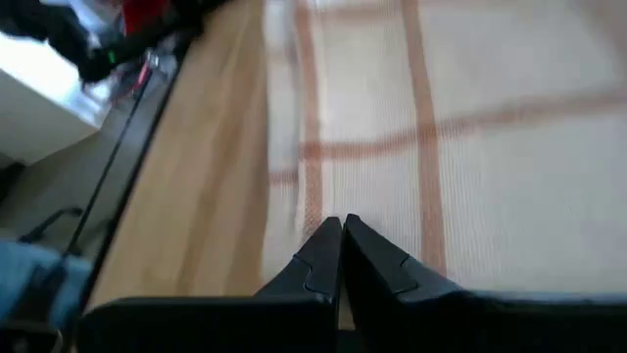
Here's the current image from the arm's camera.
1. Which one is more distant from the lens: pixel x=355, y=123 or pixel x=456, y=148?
That's pixel x=355, y=123.
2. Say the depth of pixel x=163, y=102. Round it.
Close to 39 cm.
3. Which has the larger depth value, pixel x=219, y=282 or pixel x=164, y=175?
The farther one is pixel x=164, y=175.
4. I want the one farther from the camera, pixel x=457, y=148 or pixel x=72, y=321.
It would be pixel x=72, y=321.
